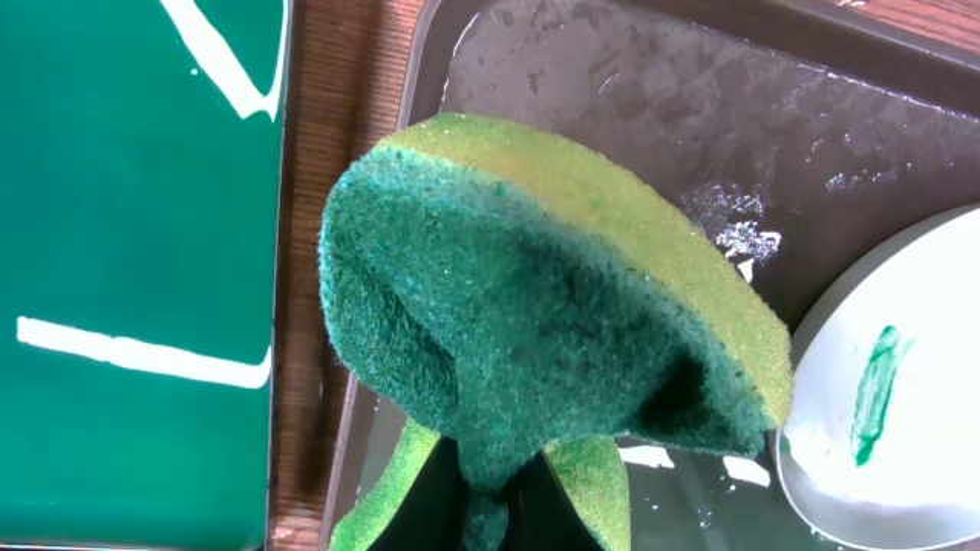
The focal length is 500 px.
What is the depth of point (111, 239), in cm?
17.8
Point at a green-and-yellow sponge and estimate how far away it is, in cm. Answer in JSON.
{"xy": [545, 314], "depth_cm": 7.0}
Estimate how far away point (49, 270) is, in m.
0.180
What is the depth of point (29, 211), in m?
0.172
